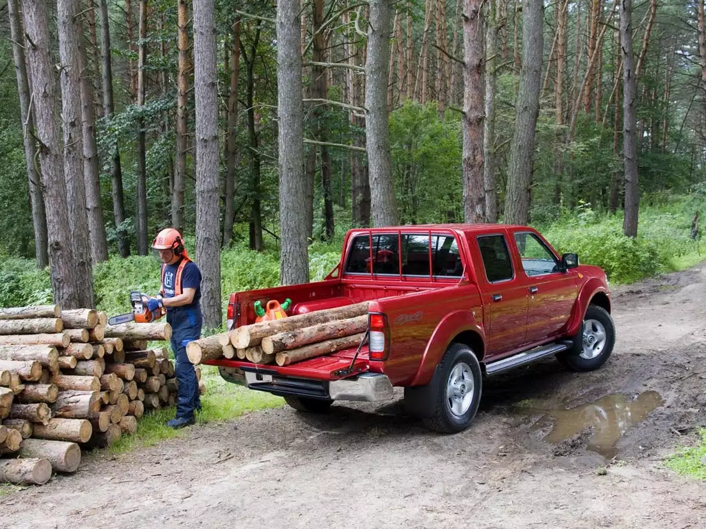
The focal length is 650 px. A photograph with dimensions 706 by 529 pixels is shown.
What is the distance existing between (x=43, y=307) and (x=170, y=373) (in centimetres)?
165

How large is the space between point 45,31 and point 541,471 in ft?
31.3

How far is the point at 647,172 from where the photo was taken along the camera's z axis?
41917 millimetres

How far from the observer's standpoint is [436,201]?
23.8m

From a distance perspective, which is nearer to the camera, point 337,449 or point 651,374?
point 337,449

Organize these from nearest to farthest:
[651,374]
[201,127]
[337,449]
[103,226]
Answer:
[337,449] → [651,374] → [201,127] → [103,226]

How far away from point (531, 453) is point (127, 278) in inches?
629

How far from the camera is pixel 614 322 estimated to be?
1171cm

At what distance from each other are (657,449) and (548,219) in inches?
1046

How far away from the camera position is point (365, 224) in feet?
82.5

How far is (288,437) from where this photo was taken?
6636 millimetres

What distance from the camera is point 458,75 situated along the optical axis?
3849 cm

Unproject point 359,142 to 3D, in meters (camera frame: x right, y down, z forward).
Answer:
(0.26, -4.60, 24.62)

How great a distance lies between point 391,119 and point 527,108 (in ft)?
28.2

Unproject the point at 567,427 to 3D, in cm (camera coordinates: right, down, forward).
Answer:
(214, 163, 653)

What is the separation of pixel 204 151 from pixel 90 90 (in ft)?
54.5

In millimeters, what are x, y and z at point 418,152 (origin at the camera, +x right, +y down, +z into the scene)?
(2278, -3882, 22549)

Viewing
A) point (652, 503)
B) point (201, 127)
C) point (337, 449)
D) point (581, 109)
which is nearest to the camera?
point (652, 503)

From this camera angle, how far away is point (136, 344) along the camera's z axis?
23.2ft

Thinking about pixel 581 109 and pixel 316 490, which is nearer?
pixel 316 490

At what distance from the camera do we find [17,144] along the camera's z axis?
2719cm

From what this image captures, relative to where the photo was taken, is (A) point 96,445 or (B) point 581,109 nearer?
(A) point 96,445

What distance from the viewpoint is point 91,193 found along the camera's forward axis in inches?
860
